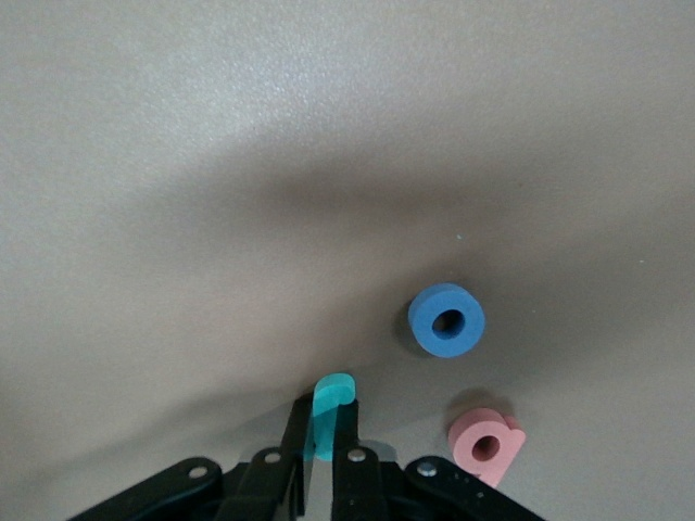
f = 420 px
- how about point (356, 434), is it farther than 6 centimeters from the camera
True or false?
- true
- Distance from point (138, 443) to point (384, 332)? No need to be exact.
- 10 centimeters
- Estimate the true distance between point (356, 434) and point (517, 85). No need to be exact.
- 12 centimeters
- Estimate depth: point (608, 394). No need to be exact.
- 16 centimeters
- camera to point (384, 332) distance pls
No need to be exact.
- 15 centimeters
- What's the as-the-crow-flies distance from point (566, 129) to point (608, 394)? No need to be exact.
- 10 centimeters
